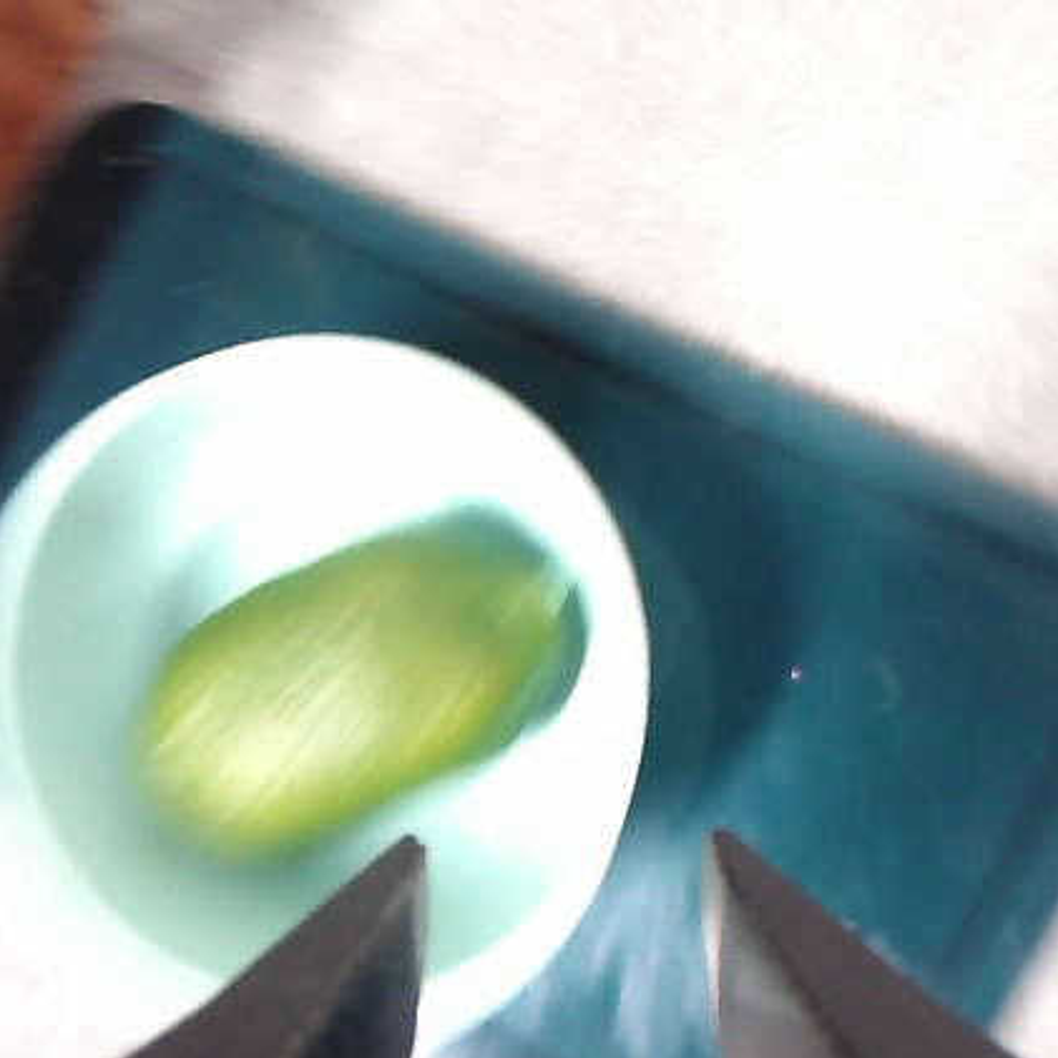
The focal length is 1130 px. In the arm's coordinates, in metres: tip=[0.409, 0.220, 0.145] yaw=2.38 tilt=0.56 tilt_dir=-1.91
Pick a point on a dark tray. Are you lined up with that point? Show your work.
Dark tray: at (918, 672)
Spot straight below the gripper: (693, 817)
Error right in the picture ≈ 0.044 m
Error up in the picture ≈ 0.029 m
Picture right, in the arm's axes = (cos(yaw), sin(yaw)) = (cos(2.38), sin(2.38)) = (-0.724, 0.690)
Picture up, in the arm's axes = (-sin(yaw), cos(yaw)) = (-0.690, -0.724)
Move = error right × picture right + error up × picture up = 0.044 × (-0.724, 0.690) + 0.029 × (-0.690, -0.724) = (-0.052, 0.009) m
New position = tip + move = (0.409, 0.220) + (-0.052, 0.009) = (0.357, 0.229) m
Length of the move = √((-0.052)² + 0.009²) = 0.053 m
Lined up (within 0.02 m)? 0.053 ≥ 0.02, so no
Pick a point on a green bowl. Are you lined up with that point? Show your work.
Green bowl: at (265, 453)
Spot straight below the gripper: (693, 817)
Error right in the picture ≈ -0.080 m
Error up in the picture ≈ 0.070 m
Picture right, in the arm's axes = (cos(yaw), sin(yaw)) = (cos(2.38), sin(2.38)) = (-0.724, 0.690)
Picture up, in the arm's axes = (-sin(yaw), cos(yaw)) = (-0.690, -0.724)
Move = error right × picture right + error up × picture up = -0.080 × (-0.724, 0.690) + 0.070 × (-0.690, -0.724) = (0.010, -0.106) m
New position = tip + move = (0.409, 0.220) + (0.010, -0.106) = (0.419, 0.114) m
Length of the move = √(0.010² + (-0.106)²) = 0.106 m
Lined up (within 0.02 m)? 0.106 ≥ 0.02, so no
